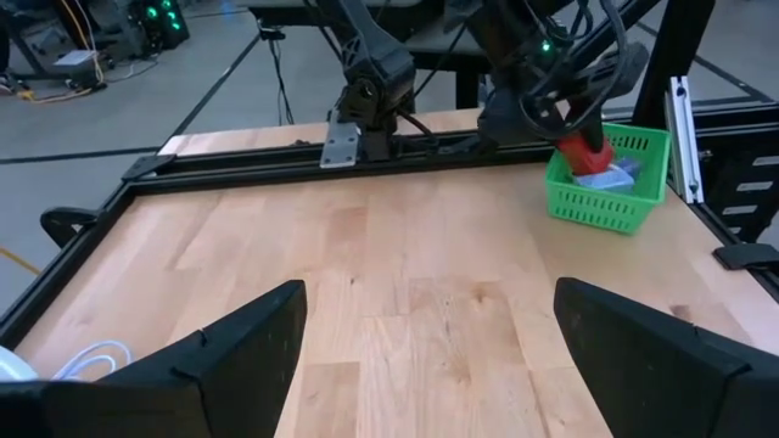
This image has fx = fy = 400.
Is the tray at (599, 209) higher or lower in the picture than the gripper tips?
Higher
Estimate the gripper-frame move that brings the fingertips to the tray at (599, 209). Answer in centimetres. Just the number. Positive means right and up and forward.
[+20.9, -7.4, +30.3]
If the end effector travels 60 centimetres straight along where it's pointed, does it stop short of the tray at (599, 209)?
Nope
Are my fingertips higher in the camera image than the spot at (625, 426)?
Yep
